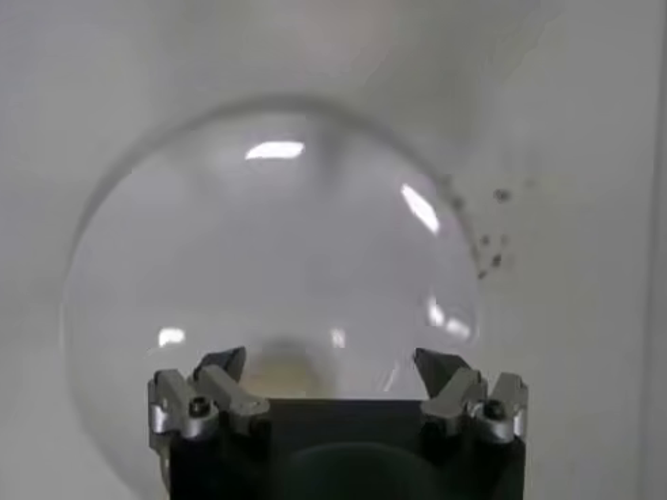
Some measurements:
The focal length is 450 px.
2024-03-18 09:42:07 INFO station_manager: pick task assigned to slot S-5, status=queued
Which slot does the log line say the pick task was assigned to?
The pick task was assigned to slot S-5.
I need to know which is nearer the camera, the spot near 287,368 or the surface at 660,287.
The spot near 287,368 is the nearer one.
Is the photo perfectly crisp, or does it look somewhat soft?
It looks somewhat soft and slightly blurry.
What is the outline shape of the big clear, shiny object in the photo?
Its outline is round.
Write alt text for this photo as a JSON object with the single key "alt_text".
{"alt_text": "A gripper with two metal-jointed fingers in front of a clear, glossy rounded object on a pale surface with a few dark specks."}
